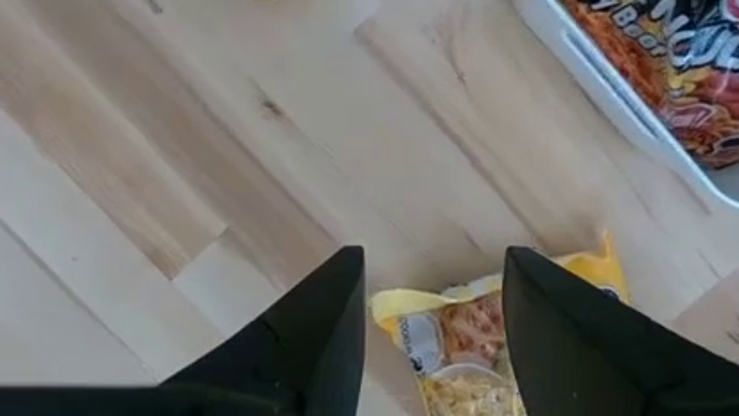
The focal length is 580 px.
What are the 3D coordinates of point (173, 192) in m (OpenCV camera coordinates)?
(-0.100, -0.008, 0.298)

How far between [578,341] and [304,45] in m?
0.23

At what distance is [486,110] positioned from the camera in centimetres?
27.9

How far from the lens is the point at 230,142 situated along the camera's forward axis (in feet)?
0.95

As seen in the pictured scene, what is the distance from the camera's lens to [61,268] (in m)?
0.31

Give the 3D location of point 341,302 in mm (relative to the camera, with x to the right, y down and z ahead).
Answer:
(-4, 13, 81)

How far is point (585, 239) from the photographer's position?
288mm

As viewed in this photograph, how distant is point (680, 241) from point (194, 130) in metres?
0.25

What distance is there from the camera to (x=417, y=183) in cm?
28.8

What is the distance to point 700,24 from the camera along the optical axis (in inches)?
7.47

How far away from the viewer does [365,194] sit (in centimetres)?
29.1

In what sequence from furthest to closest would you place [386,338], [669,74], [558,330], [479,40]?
[386,338]
[479,40]
[669,74]
[558,330]

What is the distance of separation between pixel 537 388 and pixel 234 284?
23.8 cm

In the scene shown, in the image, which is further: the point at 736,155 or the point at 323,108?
the point at 323,108

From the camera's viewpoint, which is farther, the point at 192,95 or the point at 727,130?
the point at 192,95

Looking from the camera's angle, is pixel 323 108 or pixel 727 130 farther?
pixel 323 108

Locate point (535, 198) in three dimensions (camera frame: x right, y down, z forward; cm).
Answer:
(8.2, -0.5, 28.5)

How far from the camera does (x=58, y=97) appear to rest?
292mm

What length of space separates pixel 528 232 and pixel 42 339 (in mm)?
265

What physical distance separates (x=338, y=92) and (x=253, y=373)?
23.1 centimetres

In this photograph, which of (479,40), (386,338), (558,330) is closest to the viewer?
(558,330)

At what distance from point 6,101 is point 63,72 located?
3.5 centimetres

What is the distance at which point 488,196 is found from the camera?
0.941ft
